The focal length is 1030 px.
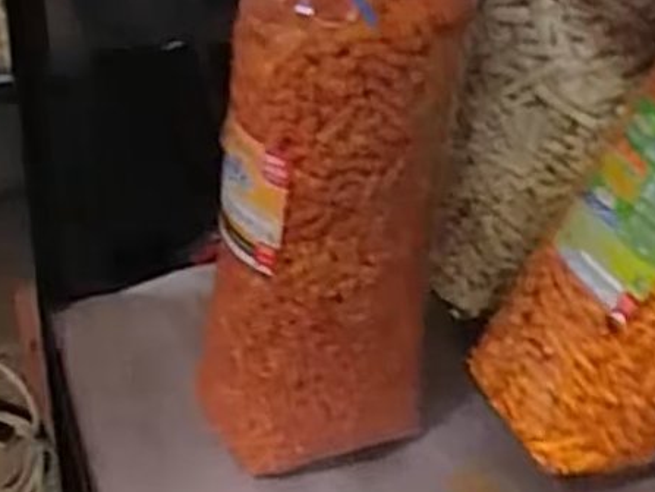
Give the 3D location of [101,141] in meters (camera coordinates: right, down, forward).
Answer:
(-0.234, -0.109, 1.066)

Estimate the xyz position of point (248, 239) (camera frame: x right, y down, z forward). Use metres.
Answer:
(-0.049, -0.004, 0.644)

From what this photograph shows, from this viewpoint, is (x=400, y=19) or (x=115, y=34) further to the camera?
(x=115, y=34)

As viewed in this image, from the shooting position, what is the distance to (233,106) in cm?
65.1

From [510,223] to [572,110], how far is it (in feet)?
0.343

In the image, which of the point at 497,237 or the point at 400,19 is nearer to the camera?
the point at 400,19

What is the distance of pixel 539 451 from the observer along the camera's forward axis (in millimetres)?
714

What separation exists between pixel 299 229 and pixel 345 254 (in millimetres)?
35

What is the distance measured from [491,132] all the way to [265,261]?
24.3cm

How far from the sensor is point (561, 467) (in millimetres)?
709

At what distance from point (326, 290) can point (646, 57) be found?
0.965ft

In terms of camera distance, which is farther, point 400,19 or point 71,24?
point 71,24

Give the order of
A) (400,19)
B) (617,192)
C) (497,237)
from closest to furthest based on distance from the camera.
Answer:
(400,19), (617,192), (497,237)

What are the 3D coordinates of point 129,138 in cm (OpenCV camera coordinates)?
(-20.3, -11.1, 105.7)

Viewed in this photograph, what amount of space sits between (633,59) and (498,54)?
10.0cm

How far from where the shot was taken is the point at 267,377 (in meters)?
0.685

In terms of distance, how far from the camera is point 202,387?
28.43 inches

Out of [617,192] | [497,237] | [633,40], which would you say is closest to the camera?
[617,192]

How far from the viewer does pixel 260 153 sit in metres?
0.611

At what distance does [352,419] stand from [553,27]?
1.025ft

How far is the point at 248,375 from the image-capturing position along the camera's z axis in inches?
27.19

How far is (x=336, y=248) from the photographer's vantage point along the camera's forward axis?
24.75 inches

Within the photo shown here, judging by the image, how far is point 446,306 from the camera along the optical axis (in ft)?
2.787
